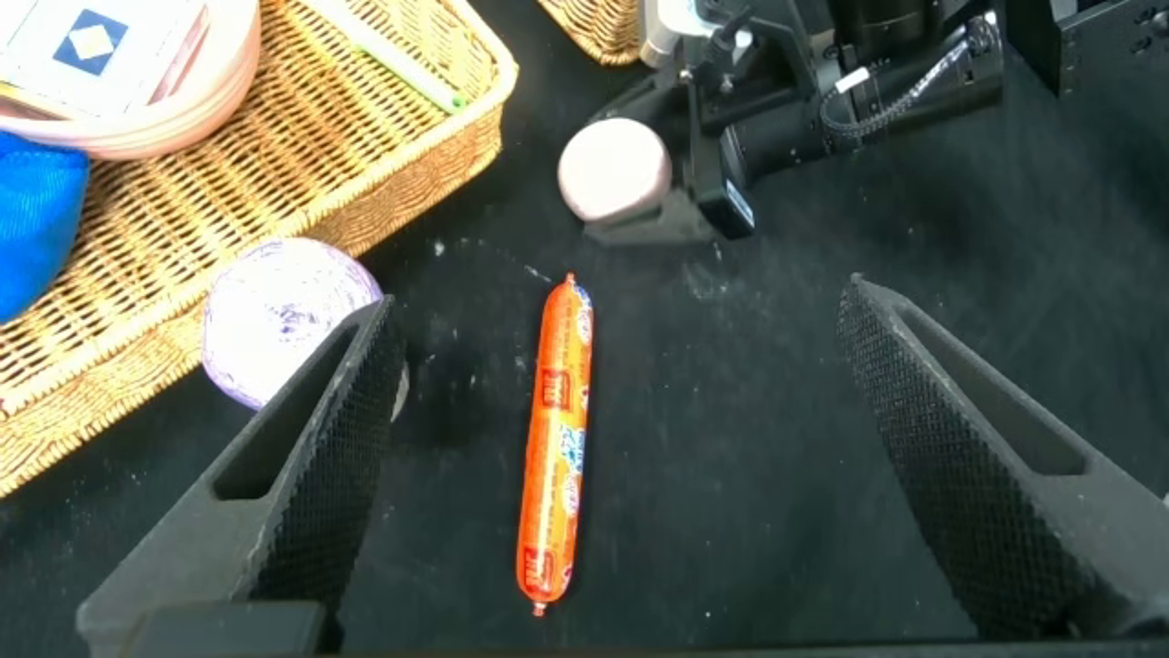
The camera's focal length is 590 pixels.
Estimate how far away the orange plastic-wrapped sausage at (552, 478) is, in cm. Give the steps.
Real size: about 17.5 cm
Endpoints: (539, 615), (573, 278)
Apparent size = sqrt((573 - 539)^2 + (615 - 278)^2) = 339 px
Depth = focal length * real size / apparent size = 590 * 17.5 / 339 = 30.5 cm
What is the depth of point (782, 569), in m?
0.334
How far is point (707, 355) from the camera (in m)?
0.363
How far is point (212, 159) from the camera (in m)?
0.323
